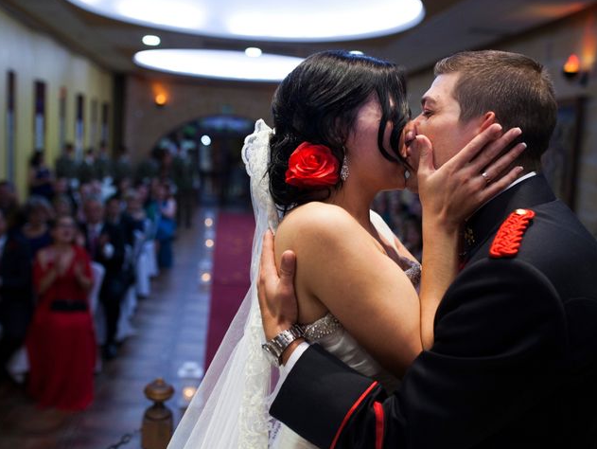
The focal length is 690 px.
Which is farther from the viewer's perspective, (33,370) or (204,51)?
(204,51)

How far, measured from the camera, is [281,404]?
1.64 m

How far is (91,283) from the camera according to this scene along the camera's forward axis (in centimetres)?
581

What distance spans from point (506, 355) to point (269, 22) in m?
8.81

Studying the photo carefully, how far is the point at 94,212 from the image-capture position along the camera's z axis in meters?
7.05

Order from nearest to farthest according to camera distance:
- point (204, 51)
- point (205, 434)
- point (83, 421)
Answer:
1. point (205, 434)
2. point (83, 421)
3. point (204, 51)

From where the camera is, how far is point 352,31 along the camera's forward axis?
358 inches

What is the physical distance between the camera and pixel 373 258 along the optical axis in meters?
1.68

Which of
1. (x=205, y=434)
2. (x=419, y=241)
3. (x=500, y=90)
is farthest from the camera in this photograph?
(x=419, y=241)

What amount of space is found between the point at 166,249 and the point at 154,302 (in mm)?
2566

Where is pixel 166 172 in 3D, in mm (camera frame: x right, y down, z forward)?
(-3192, -1243, 16715)

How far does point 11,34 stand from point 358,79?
959 centimetres

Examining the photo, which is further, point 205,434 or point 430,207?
point 205,434

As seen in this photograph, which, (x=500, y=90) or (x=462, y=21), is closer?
(x=500, y=90)

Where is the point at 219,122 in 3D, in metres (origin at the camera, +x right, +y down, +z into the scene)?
(-2.38, -3.04, 20.74)

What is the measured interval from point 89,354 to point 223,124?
50.8 ft

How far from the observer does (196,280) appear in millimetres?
10836

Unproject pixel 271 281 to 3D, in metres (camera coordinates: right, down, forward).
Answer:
(-0.07, 0.15, 1.77)

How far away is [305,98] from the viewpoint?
6.03 feet

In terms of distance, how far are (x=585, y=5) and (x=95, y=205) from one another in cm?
538

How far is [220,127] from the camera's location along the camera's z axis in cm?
2076

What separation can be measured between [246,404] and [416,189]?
76 centimetres

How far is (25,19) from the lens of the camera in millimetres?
9970
